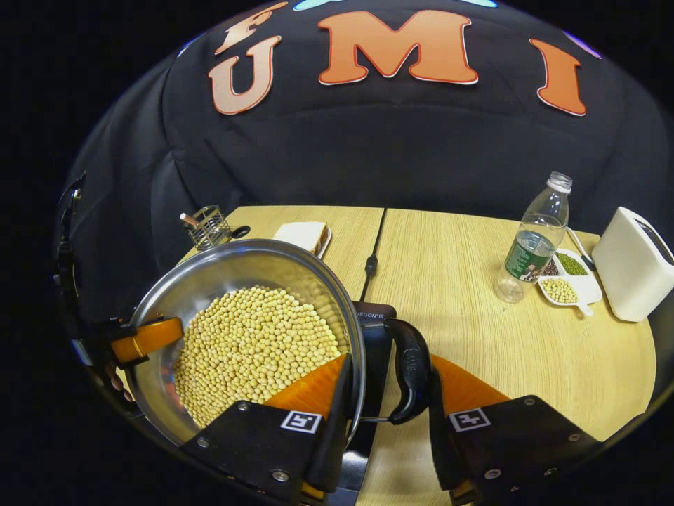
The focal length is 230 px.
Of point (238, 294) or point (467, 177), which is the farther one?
point (467, 177)

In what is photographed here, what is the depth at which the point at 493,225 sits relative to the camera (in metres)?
0.427

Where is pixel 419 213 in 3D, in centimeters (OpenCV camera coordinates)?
(19.2, -10.6, 49.8)

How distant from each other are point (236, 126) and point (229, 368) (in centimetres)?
62.3

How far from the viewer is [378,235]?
1.457 feet

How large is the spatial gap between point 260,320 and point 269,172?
507 mm

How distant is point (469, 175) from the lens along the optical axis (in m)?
0.441

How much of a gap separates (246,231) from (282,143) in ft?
0.863

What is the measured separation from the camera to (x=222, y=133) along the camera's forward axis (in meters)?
0.505

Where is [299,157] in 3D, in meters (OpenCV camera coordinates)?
(-0.106, -0.273, 0.525)

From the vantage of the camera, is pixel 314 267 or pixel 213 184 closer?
pixel 314 267

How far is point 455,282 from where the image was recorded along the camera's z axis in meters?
0.318

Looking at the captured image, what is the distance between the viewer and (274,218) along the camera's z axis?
0.558 metres

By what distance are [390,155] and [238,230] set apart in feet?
1.378

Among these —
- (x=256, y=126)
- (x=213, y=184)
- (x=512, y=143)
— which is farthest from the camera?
(x=213, y=184)

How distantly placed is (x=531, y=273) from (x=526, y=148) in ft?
1.261

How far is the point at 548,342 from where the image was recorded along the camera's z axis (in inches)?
7.27

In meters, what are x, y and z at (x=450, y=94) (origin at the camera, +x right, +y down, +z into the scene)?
(0.210, -0.384, 0.312)

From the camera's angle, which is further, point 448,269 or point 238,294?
point 448,269

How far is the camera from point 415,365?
0.331ft

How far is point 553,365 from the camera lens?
15.5cm

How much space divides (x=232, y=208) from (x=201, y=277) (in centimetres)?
57.5

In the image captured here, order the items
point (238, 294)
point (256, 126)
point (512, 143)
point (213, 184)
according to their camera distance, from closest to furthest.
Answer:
point (238, 294), point (512, 143), point (256, 126), point (213, 184)
